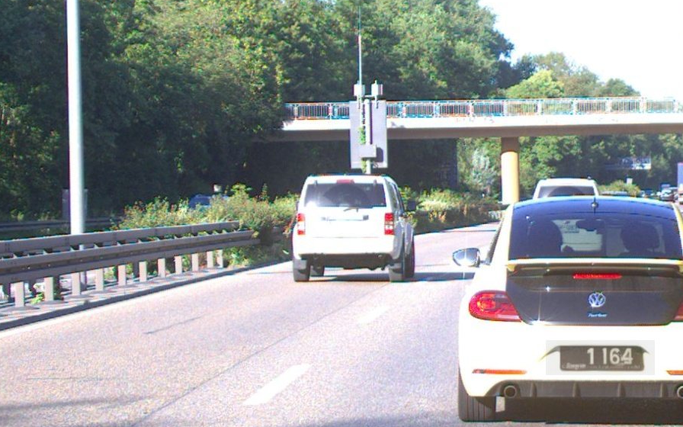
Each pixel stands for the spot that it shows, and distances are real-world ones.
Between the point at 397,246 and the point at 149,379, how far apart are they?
20.4 m

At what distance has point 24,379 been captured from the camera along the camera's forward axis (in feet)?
70.6

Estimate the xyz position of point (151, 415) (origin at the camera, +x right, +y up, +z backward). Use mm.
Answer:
(-1319, -1393, -18195)

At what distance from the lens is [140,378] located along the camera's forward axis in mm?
21405

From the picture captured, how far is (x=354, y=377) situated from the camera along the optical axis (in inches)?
850

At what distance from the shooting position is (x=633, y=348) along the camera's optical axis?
50.1ft

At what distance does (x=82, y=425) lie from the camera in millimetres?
17325

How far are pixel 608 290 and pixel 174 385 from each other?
5.74 m

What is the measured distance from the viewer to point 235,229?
52.6 meters

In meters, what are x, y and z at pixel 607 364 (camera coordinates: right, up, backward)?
(1.55, -0.87, -15.23)

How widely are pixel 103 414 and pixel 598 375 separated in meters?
4.15

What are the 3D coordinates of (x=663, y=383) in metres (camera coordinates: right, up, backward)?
(1.87, -0.98, -15.11)

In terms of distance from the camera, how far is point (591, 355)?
1527cm

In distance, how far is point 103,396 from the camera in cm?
1967

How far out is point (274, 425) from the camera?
684 inches
